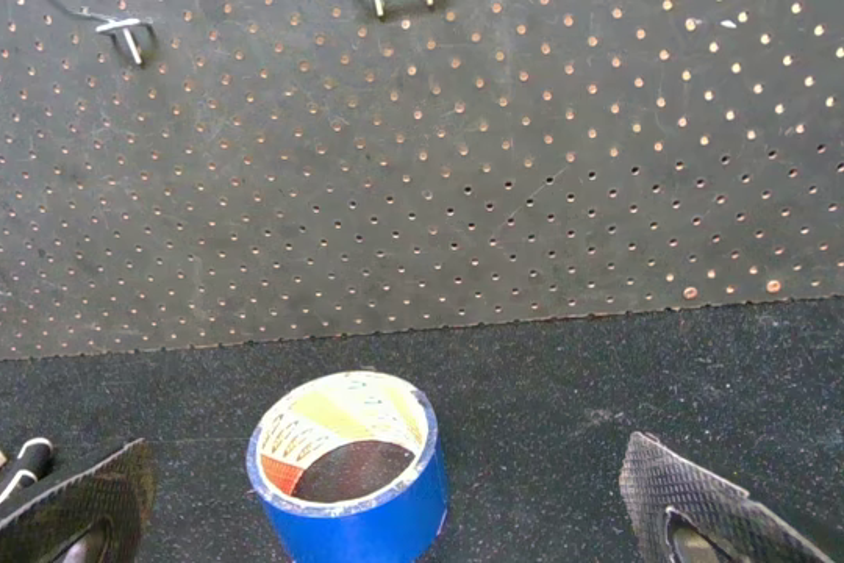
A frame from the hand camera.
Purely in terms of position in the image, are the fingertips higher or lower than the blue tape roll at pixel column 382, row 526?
higher
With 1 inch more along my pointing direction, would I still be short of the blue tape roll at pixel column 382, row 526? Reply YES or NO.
YES
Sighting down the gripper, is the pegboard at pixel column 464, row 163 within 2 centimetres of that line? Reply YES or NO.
NO
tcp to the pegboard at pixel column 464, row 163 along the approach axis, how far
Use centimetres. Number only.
24.9
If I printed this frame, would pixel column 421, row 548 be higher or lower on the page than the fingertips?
lower
